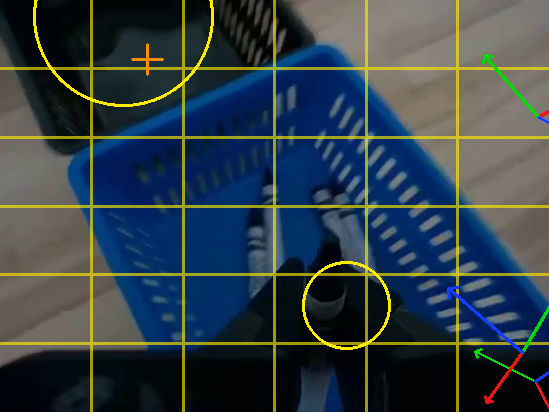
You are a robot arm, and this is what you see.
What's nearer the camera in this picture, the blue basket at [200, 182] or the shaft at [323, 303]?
the shaft

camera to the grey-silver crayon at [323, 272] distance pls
7.7 centimetres

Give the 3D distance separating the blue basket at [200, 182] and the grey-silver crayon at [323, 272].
10.8 centimetres

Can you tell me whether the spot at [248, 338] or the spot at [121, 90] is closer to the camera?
the spot at [248, 338]

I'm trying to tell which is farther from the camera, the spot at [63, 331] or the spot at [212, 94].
the spot at [63, 331]

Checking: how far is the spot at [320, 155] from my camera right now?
19.1 centimetres

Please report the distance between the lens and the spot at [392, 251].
17.1 centimetres

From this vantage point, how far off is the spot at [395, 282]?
17.2 centimetres

